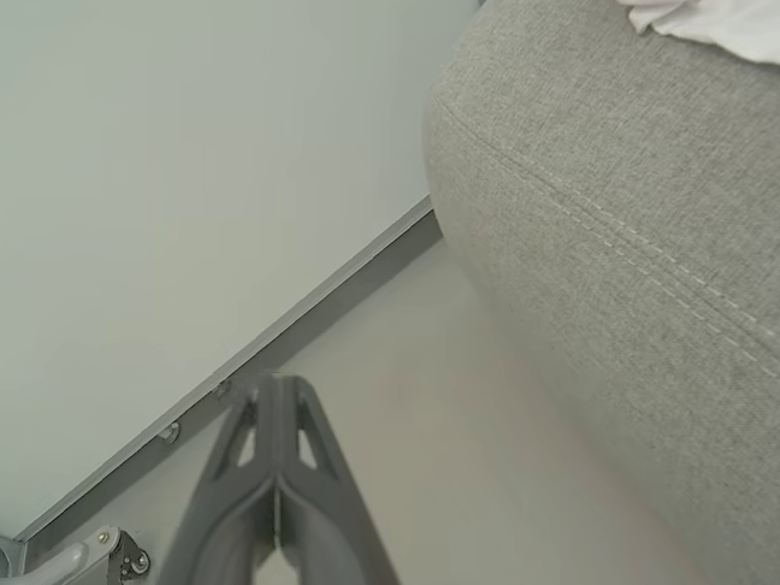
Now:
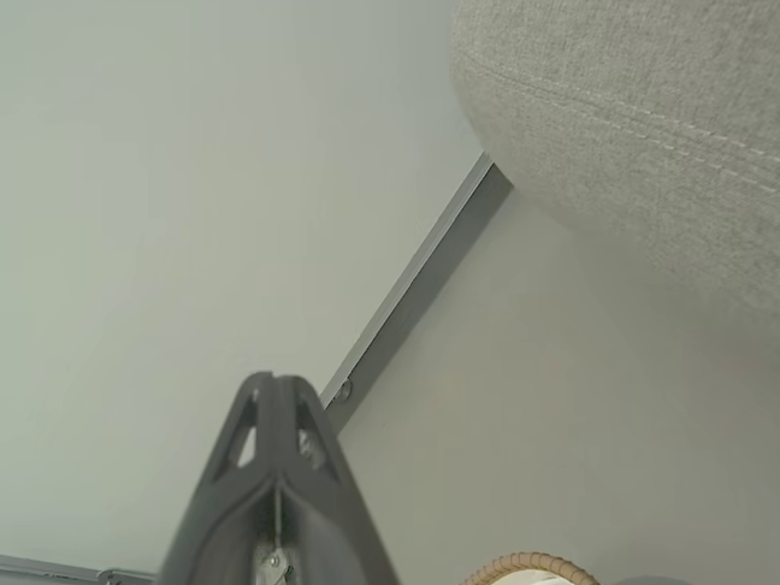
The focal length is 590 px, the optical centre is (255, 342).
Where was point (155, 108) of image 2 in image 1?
[124, 48]
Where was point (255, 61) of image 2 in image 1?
[238, 41]
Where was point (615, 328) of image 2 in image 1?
[480, 398]
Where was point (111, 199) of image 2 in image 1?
[47, 122]
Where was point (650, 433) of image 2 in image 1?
[484, 499]
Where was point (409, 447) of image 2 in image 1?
hidden
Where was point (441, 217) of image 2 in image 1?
[359, 252]
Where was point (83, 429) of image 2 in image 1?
out of view
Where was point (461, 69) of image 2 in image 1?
[436, 117]
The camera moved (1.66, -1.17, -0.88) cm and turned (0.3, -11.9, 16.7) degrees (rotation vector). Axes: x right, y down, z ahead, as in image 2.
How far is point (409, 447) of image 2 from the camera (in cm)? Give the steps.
Same point in image 1: hidden, so can't triangulate
Estimated depth ~ 73.7 cm
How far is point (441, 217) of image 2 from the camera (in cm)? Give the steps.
Same point in image 1: (359, 252)
Lens distortion: small
With the camera's turn undone = (359, 252) rotated by (-0.3, 11.9, -16.7) degrees = (458, 204)
Parallax in x = 458 - 441 = 17 px
Pixels from centre = 458 - 255 = 203 px
Depth = (focal length * move right - pixels from centre * move ahead) / parallax = (590 * 1.66 - 203 * (-0.88)) / 17 = (979.4 - (-178.64)) / 17 = 1158.04 / 17 = 68.1 cm
